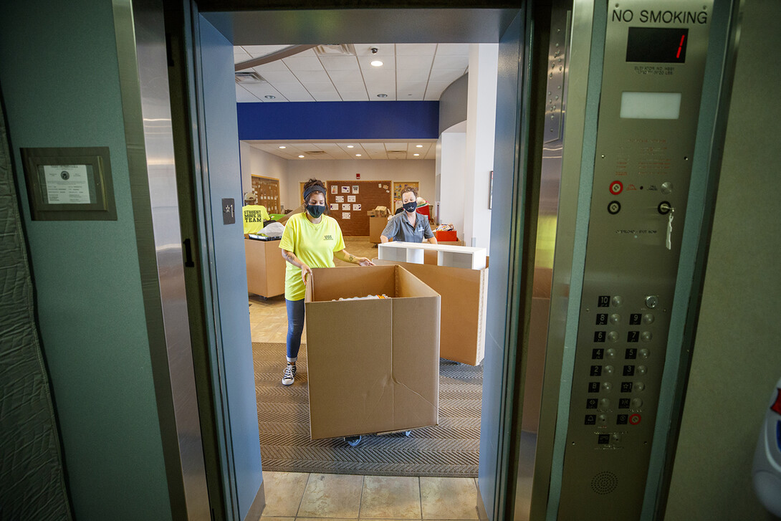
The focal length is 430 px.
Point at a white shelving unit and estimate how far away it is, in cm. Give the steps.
Position in the image: (441, 251)
Endpoints: (377, 249), (485, 259)
Span in pixels = √((485 − 377)² + (259 − 249)²) = 108 px
Physical span ≈ 88.2 cm
Distance = focal length × physical span / span in pixels = 430 × 88.2 / 108 = 351.2 cm
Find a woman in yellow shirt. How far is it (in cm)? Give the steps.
Position in the image: (306, 255)
Endpoints: (284, 383), (322, 182)
Span in pixels = √((322 − 284)² + (383 − 182)²) = 205 px
Physical span ≈ 150.6 cm
Distance = focal length × physical span / span in pixels = 430 × 150.6 / 205 = 315.9 cm
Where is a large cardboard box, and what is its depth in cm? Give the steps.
Position in the image: (372, 352)
Endpoints: (370, 267), (372, 433)
Span in pixels = √((372 − 370)² + (433 − 267)²) = 166 px
Physical span ≈ 94.9 cm
Distance = focal length × physical span / span in pixels = 430 × 94.9 / 166 = 245.8 cm
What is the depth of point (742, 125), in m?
1.438
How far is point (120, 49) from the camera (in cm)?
146.7
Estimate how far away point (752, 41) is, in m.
1.412
